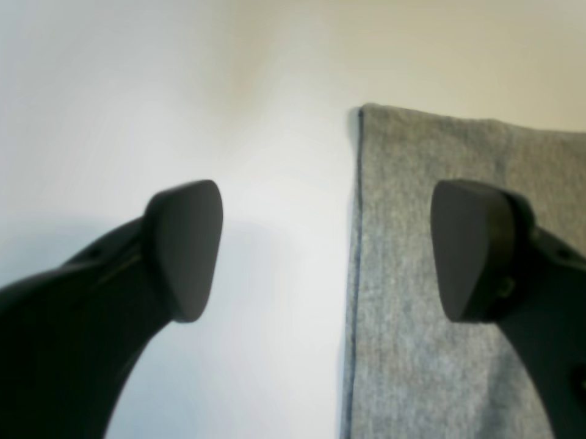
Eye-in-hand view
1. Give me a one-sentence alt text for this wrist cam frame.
Two dark gripper fingers hover over a pale surface with a grey-brown fabric-like piece on the right.
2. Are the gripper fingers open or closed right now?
Open, with a wide gap
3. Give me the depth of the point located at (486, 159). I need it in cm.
approx. 18.2cm
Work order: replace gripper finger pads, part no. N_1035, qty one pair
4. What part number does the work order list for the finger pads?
The work order lists part number N_1035.
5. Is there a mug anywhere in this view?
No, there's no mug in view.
